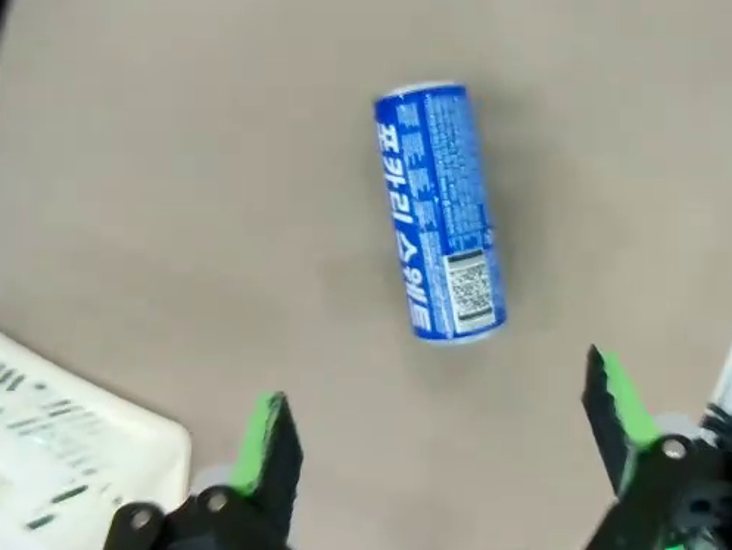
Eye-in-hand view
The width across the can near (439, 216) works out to 5 centimeters.
